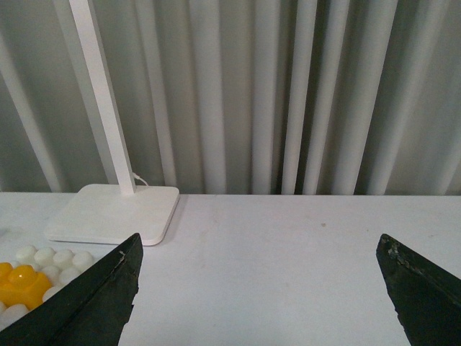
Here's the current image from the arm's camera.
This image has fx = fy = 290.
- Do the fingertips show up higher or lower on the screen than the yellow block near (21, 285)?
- The fingertips are higher in the image.
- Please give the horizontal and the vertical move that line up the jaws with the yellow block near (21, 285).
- 262 millimetres left and 217 millimetres down in the gripper's frame.
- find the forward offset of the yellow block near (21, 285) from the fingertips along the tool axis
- The yellow block near (21, 285) is 156 millimetres ahead.
